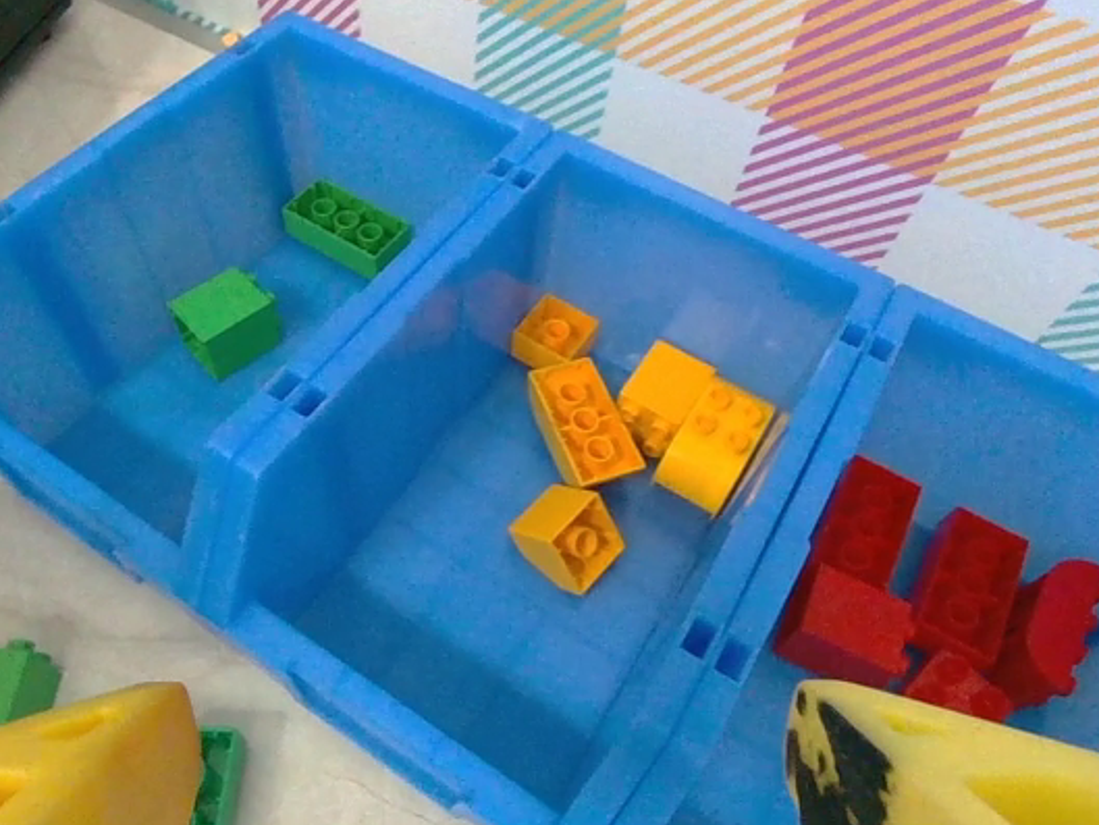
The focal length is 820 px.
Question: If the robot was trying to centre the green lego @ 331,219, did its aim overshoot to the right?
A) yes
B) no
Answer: A)

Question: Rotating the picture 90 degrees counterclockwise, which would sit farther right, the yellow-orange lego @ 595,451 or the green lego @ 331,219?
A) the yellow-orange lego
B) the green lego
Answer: A)

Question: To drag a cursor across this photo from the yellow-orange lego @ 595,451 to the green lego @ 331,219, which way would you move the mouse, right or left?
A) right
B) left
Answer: B)

